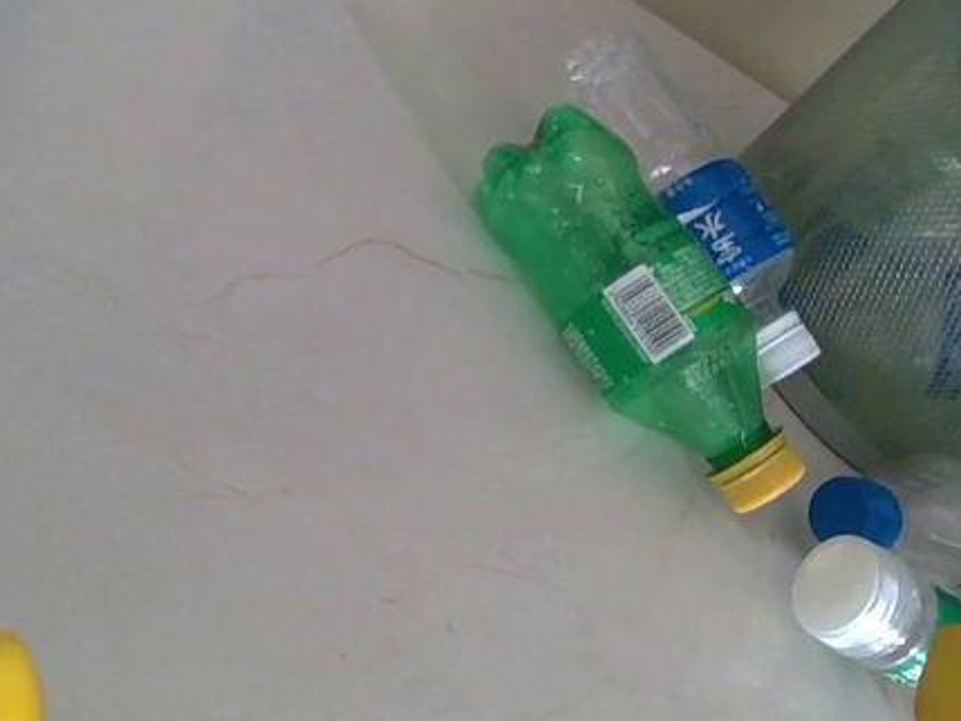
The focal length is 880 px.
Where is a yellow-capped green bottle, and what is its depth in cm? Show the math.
Position in the image: (630, 307)
Edges: (526, 146), (777, 495)
Span in pixels = √((777 - 526)² + (495 - 146)²) = 430 px
Actual span ≈ 15.4 cm
Depth = focal length × actual span / span in pixels = 880 × 15.4 / 430 = 31.5 cm
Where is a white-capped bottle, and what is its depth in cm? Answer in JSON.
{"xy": [859, 596], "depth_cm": 30.0}
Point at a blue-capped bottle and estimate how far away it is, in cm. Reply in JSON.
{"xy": [854, 513], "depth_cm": 33.2}
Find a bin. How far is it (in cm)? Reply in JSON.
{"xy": [955, 240], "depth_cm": 33.9}
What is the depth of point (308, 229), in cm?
29.9
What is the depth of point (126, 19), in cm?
30.2
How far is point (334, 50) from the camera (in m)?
0.358
